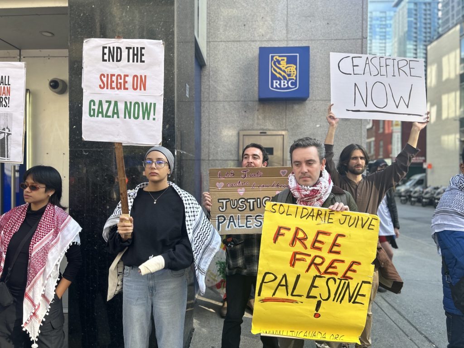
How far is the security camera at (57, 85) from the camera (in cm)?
496.5
